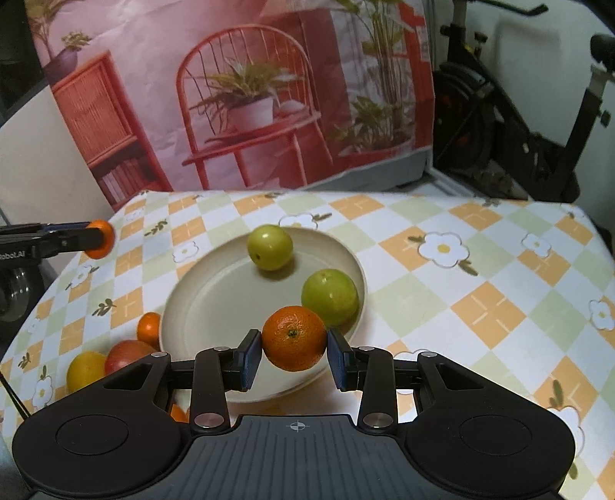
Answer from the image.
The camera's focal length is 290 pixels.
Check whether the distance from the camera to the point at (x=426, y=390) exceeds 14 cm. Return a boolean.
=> False
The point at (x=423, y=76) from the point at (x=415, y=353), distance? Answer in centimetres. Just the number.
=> 107.9
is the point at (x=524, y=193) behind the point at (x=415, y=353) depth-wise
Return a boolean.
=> True
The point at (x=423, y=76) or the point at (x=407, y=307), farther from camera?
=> point at (x=423, y=76)
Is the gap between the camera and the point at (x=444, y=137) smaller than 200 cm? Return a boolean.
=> True
